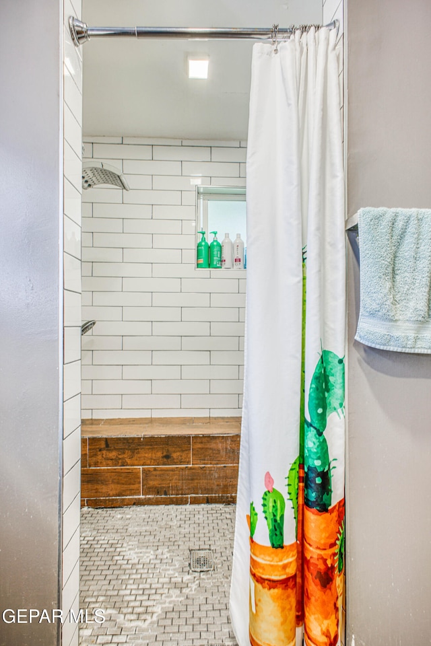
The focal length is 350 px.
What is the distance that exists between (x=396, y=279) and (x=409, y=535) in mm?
749

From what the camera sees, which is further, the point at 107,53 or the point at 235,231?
the point at 235,231

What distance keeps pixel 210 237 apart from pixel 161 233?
375mm

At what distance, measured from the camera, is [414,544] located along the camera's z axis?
1024mm

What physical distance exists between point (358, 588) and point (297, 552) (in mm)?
196

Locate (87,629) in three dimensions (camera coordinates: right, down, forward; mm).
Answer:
(-456, 1091, 1248)

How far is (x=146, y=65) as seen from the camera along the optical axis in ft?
5.98

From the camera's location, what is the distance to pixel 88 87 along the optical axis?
199 cm

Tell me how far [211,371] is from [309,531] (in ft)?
5.35

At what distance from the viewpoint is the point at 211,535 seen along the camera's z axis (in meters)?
1.82

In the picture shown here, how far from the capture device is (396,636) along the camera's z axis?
3.38 ft

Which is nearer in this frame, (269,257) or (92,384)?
(269,257)

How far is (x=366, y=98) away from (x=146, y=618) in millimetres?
1905

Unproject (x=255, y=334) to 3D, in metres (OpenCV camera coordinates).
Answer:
(0.12, 0.04, 1.06)

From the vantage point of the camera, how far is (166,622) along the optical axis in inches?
50.4

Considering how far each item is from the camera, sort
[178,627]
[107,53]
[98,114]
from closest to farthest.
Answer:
[178,627] < [107,53] < [98,114]

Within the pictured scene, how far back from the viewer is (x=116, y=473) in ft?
6.87

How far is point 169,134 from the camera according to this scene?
2.51 metres

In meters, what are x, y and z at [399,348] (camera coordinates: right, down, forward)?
(0.49, 0.07, 0.94)

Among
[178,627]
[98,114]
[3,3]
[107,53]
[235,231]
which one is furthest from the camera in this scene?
[235,231]

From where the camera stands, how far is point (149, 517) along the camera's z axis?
200 cm

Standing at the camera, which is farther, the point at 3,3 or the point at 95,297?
the point at 95,297

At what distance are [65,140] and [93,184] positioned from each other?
1106mm
